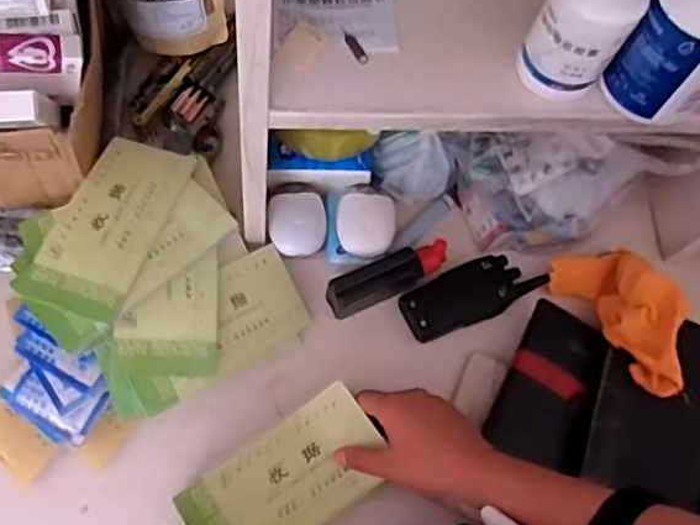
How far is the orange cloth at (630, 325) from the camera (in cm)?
62.0
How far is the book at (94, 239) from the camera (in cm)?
59.9
